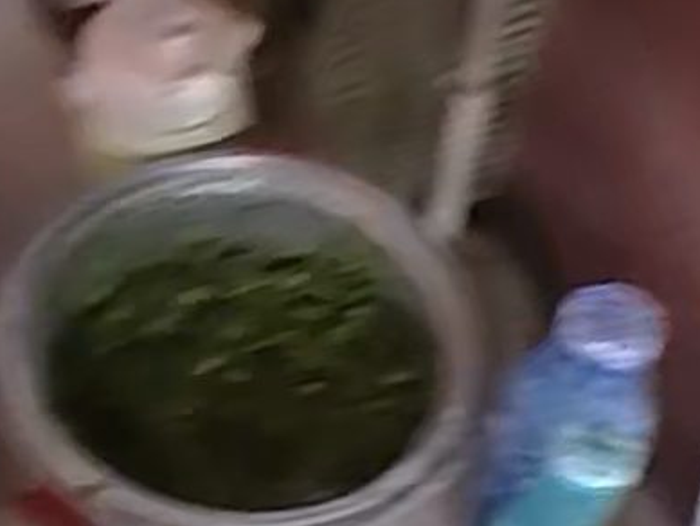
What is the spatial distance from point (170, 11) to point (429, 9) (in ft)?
2.683

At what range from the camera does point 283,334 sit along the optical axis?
2.495 ft

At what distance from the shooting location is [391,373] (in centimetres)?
73.2

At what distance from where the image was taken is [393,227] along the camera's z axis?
2.553 feet

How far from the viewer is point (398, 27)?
1.590 m

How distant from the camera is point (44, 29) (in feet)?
2.663

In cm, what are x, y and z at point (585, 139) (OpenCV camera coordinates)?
(36.7, -19.1, 212.2)

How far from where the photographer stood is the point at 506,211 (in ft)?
5.613

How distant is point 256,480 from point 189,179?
18.2cm

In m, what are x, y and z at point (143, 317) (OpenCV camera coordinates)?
(-0.123, 0.032, 0.767)

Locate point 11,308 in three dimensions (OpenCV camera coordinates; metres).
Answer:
(-0.183, 0.024, 0.694)

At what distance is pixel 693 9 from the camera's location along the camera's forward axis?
6.117 feet

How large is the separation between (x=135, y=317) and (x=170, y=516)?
187 millimetres

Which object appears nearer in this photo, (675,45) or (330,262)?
(330,262)

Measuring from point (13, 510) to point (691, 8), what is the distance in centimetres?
140.2

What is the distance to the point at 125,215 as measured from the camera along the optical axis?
0.775 metres

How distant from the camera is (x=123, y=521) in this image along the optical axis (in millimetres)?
613

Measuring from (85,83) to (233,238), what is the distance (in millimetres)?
126

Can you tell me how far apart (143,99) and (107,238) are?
0.085m
